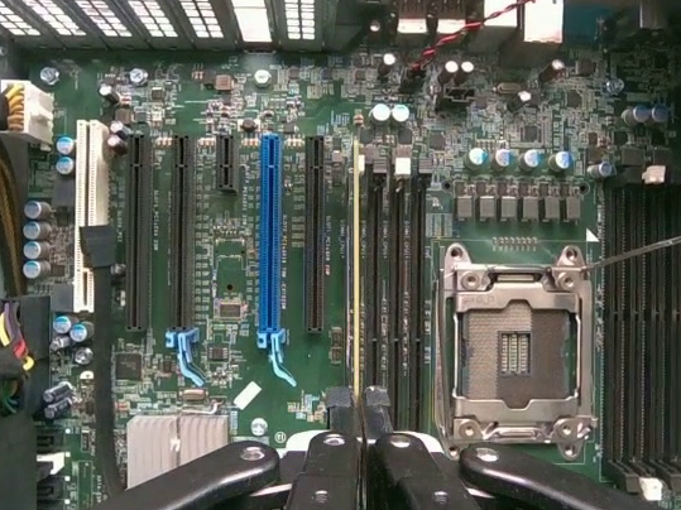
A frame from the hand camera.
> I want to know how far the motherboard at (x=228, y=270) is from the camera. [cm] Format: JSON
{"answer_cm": 23.5}
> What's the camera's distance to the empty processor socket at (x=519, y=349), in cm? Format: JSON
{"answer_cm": 24.0}
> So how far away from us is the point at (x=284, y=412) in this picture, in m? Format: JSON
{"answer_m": 0.235}
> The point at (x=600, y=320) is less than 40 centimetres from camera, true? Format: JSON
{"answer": true}
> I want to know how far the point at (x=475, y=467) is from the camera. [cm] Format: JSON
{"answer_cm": 9.8}
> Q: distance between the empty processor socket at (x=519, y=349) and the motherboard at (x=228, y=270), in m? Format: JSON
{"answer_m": 0.144}
